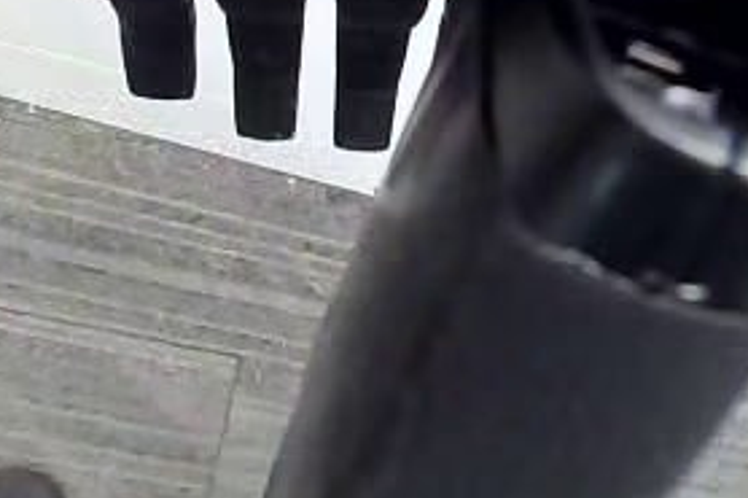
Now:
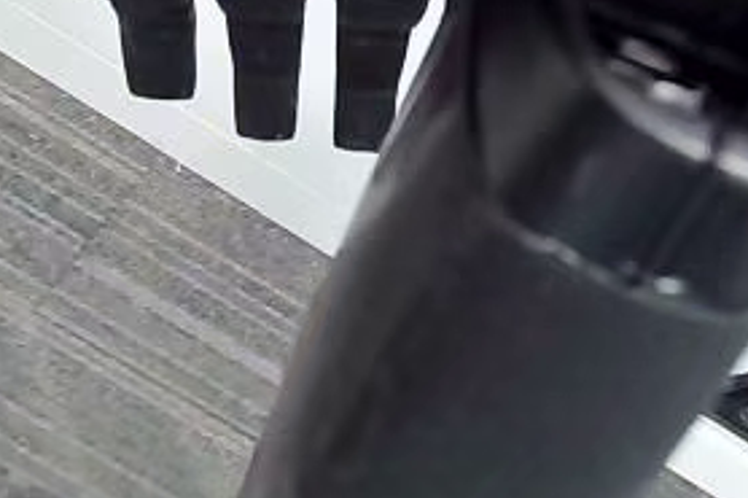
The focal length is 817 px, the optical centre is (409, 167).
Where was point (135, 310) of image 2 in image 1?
[39, 263]
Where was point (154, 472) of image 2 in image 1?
[109, 407]
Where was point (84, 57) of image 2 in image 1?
out of view
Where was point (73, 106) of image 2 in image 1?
out of view
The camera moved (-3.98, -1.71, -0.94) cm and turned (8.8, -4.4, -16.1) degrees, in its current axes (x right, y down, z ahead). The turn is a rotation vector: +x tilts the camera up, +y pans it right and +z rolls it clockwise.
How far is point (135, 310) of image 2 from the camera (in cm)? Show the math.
In image 1: (39, 263)
Lens distortion: small
Corrected for the turn = (39, 263) rotated by (-8.8, 4.4, 16.1) degrees = (76, 289)
Parallax in x = 76 − 135 = -59 px
Pixels from centre = 76 − 409 = -333 px
Depth = (focal length × move right − pixels from centre × move ahead) / parallax = (817 × (-3.98) − (-333) × (-0.94)) / (-59) = (-3251.66 − 313.02) / (-59) = -3564.68 / (-59) = 60.4 cm
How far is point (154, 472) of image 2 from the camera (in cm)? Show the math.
In image 1: (109, 407)
Lens distortion: small
Corrected for the turn = (109, 407) rotated by (-8.8, 4.4, 16.1) degrees = (92, 451)
Parallax in x = 92 − 154 = -62 px
Pixels from centre = 92 − 409 = -317 px
Depth = (focal length × move right − pixels from centre × move ahead) / parallax = (817 × (-3.98) − (-317) × (-0.94)) / (-62) = (-3251.66 − 297.98) / (-62) = -3549.64 / (-62) = 57.3 cm
